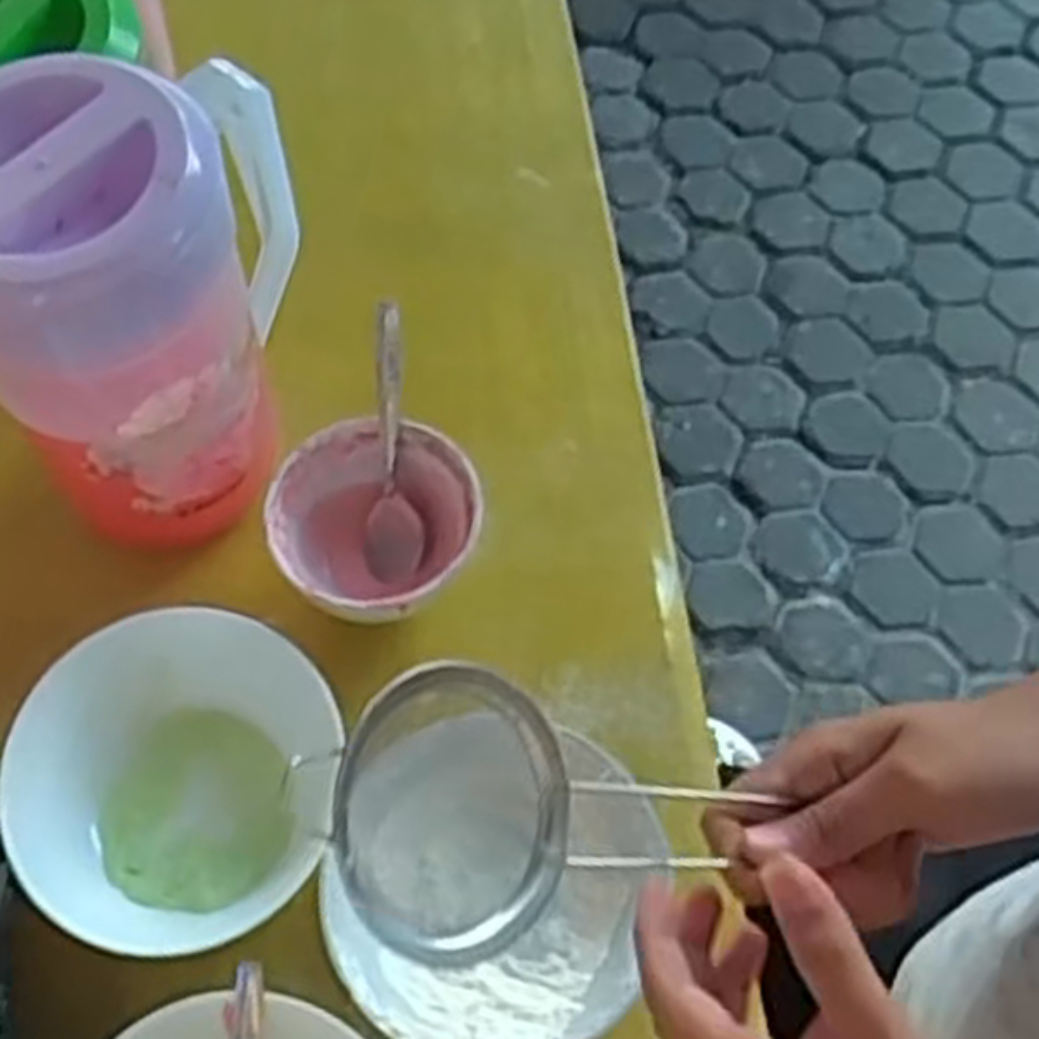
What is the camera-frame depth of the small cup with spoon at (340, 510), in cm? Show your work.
Edge pixels: (262, 516), (484, 516)
Actual size across the line of sight ~ 10.5 cm
Size in the image = 484 - 262 = 222 px
Focal length ~ 1350 px
Depth = focal length * actual size / size in the image = 1350 * 10.5 / 222 = 63.9 cm
